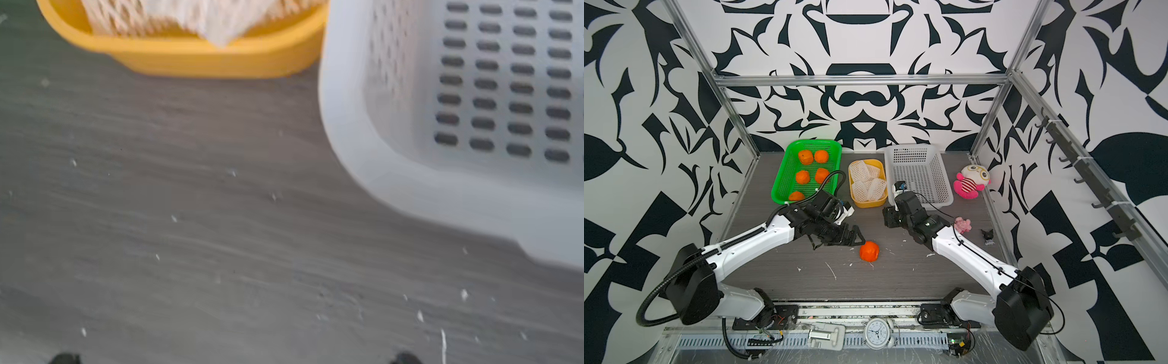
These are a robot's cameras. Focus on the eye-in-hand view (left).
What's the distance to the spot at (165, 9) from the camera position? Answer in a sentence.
In camera coordinates, the spot at (165, 9) has a depth of 20.9cm.

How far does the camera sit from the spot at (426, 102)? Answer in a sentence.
The distance from the camera to the spot at (426, 102) comes out to 25.8cm.

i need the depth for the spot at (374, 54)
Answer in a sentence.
Along the camera's viewing axis, the spot at (374, 54) is 17.4cm out.

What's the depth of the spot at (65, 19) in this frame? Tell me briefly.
The spot at (65, 19) lies at roughly 23.0cm from the camera.

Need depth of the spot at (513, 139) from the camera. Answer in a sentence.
The image puts the spot at (513, 139) at a depth of 25.1cm.

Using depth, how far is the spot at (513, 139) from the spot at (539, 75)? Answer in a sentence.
As the crow flies, the spot at (513, 139) to the spot at (539, 75) is 3.3cm.

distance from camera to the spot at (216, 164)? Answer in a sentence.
In camera coordinates, the spot at (216, 164) has a depth of 27.1cm.

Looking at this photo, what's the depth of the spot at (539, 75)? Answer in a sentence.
The estimated depth of the spot at (539, 75) from the camera is 25.4cm.

